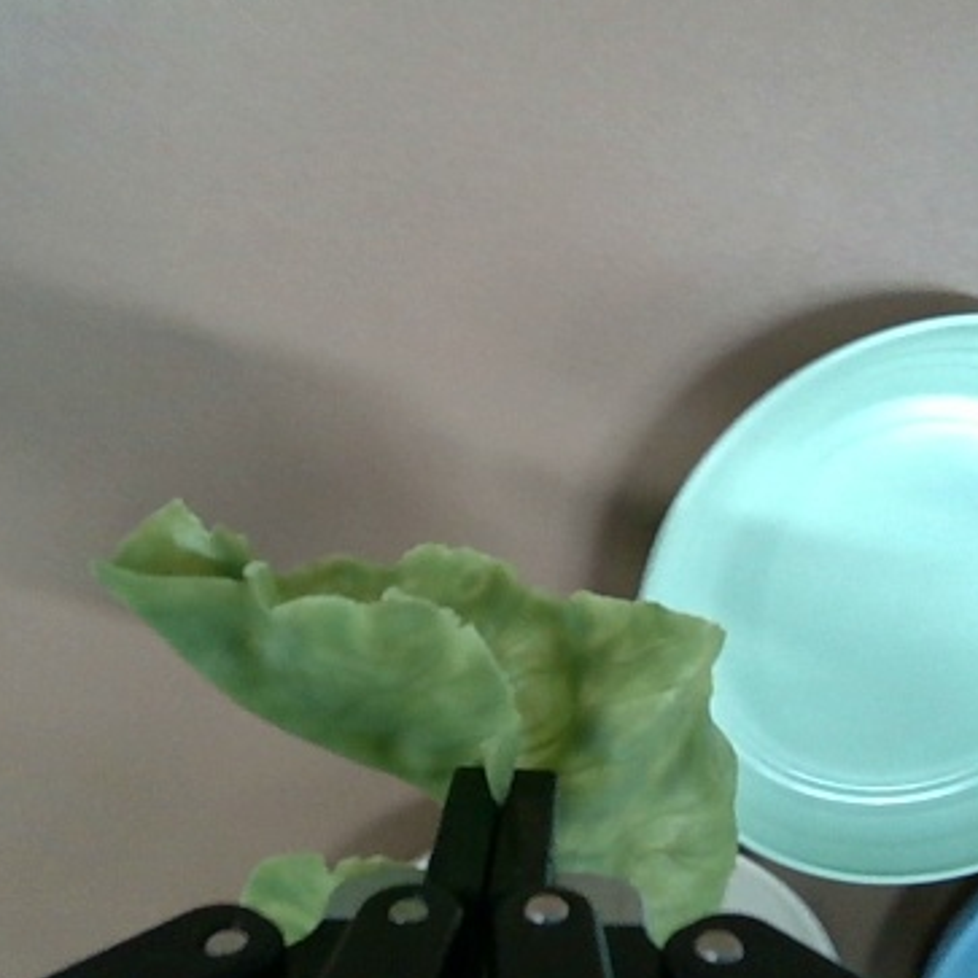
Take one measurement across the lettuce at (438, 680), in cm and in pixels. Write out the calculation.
Physical span: about 3.8 cm
Opposite edges: (388, 772), (505, 563)
Span in the image = sqrt((505 - 388)^2 + (772 - 563)^2) = 240 px
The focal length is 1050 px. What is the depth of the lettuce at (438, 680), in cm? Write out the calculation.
Depth = focal length * physical span / span in the image = 1050 * 3.8 / 240 = 16.6 cm
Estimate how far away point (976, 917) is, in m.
0.37
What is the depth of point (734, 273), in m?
0.31
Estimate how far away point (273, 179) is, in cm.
29.1
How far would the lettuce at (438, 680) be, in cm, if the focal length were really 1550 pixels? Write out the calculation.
Depth = focal length * physical span / span in the image = 1550 * 3.8 / 240 = 24.5 cm
